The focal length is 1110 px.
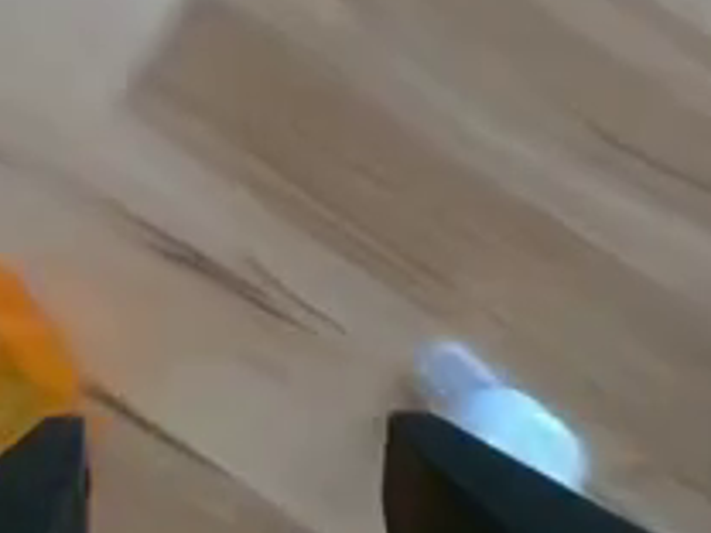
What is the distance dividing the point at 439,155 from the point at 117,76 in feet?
0.24

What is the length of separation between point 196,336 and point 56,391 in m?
0.03

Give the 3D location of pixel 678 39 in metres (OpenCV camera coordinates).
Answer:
(0.067, -0.049, 0.255)

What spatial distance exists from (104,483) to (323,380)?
56 millimetres

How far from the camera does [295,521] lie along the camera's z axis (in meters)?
0.26

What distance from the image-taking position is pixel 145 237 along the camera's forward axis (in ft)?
0.81

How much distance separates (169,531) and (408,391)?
2.50 inches

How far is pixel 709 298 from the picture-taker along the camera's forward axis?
26.0cm

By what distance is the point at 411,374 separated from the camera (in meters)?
0.26

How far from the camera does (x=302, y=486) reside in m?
0.26

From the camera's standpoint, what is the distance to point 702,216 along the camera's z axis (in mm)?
258

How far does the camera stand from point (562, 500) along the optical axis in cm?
8.9

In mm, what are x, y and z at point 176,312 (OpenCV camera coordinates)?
(-41, 11, 249)

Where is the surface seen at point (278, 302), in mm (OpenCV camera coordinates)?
(-18, 8, 251)

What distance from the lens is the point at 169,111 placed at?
245 millimetres

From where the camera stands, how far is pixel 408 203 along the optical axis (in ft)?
0.83
